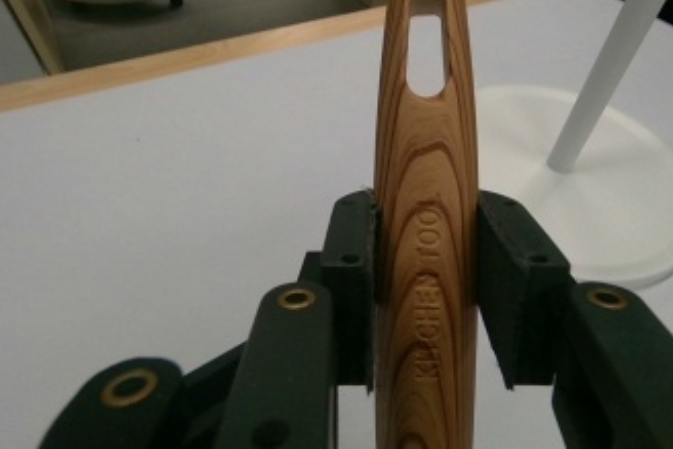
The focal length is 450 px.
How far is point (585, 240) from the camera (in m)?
0.293
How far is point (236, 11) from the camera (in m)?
1.731
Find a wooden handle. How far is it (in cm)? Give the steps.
Location: (427, 144)
Edge pixels: (380, 209), (474, 209)
Span in the image = 474 - 380 = 94 px
Actual span ≈ 2.0 cm
Depth = focal length · actual span / span in the image = 450 · 2.0 / 94 = 9.6 cm
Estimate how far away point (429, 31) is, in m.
0.484
